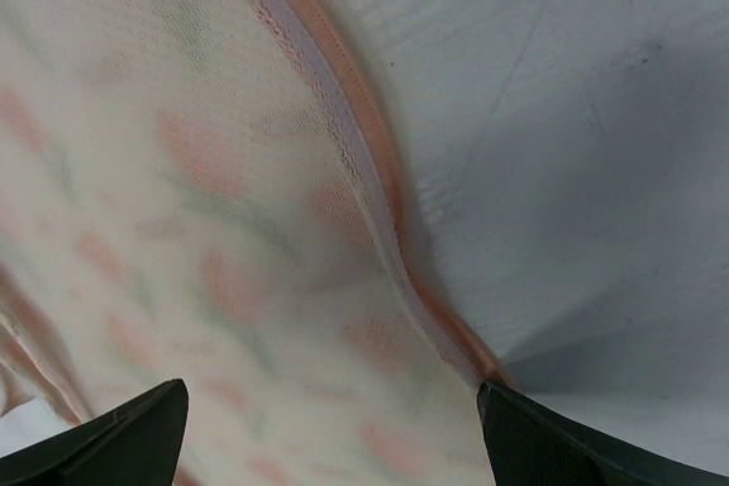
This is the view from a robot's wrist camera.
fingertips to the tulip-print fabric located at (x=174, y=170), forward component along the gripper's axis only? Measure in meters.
Something like 0.043 m.
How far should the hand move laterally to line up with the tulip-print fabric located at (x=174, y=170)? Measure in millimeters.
Approximately 46 mm to the left.
